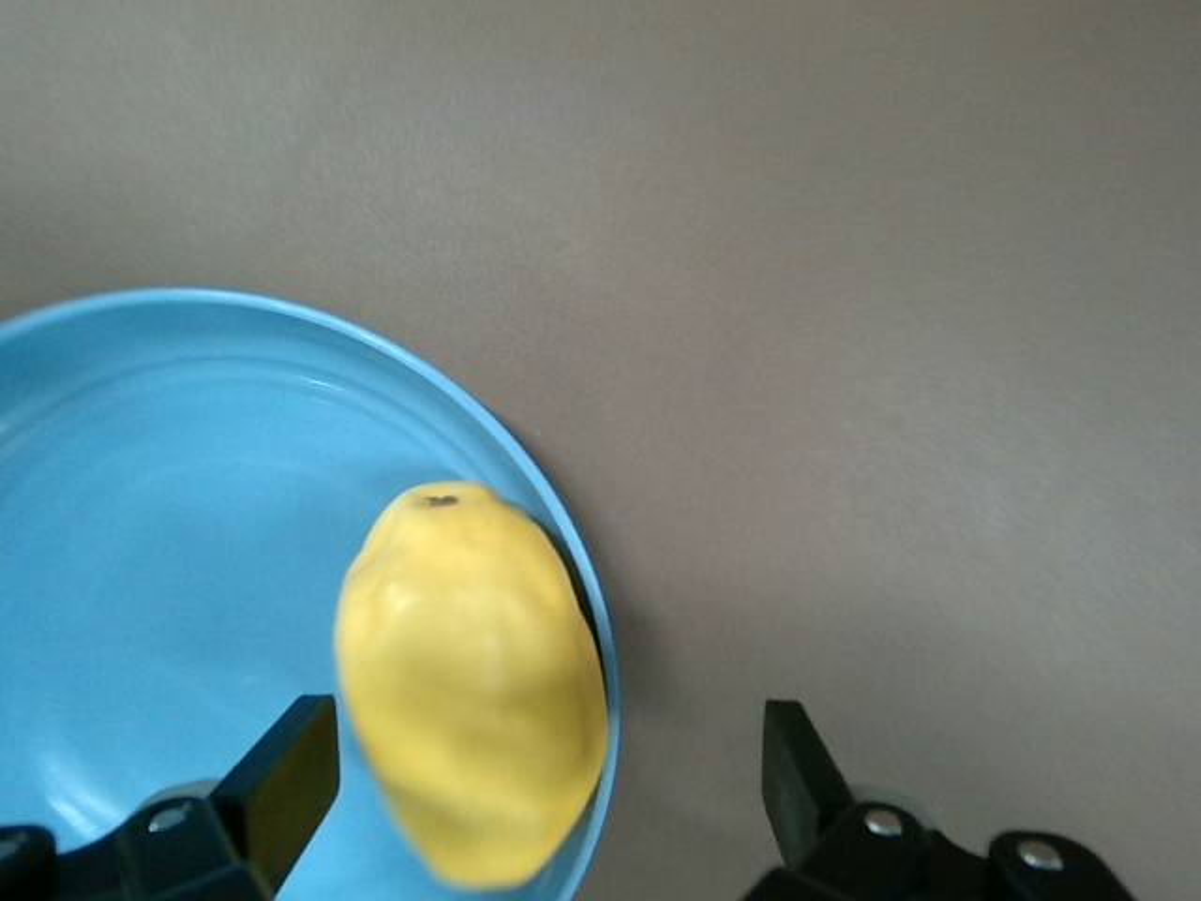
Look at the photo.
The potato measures 5.2 cm across.
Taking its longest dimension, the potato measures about 8.4 cm.
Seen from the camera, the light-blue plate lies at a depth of 18.8 cm.
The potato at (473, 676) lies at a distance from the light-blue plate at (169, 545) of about 10.1 cm.
